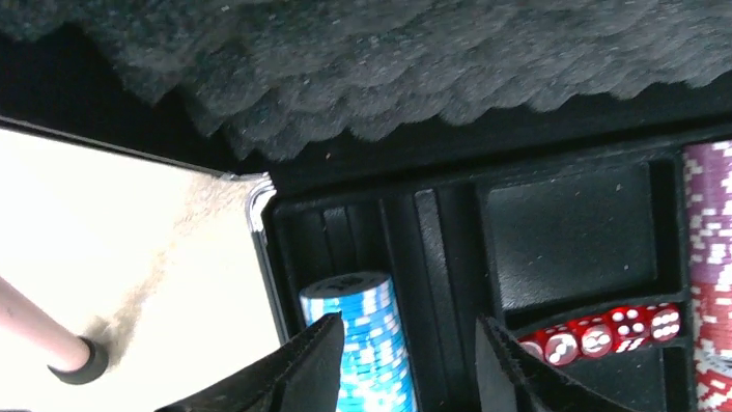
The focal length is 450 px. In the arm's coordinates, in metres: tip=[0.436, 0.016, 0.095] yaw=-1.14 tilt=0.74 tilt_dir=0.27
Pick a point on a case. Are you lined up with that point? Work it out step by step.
Case: pixel (512, 212)
Going straight down, the gripper lands at: (398, 296)
Gap right in the image ≈ 0.059 m
Gap up in the image ≈ 0.036 m
Image right, in the arm's axes = (cos(yaw), sin(yaw)) = (cos(-1.14), sin(-1.14)) = (0.418, -0.909)
Image up, in the arm's axes = (-sin(yaw), cos(yaw)) = (0.909, 0.418)
Move = gap right * image right + gap up * image up = 0.059 * (0.418, -0.909) + 0.036 * (0.909, 0.418) = (0.057, -0.039) m
Target = tip + move = (0.436, 0.016) + (0.057, -0.039) = (0.493, -0.023) m
Length of the move = sqrt(0.057^2 + (-0.039)^2) = 0.069 m
Lined up (within 0.02 m)? 0.069 >= 0.02, so no
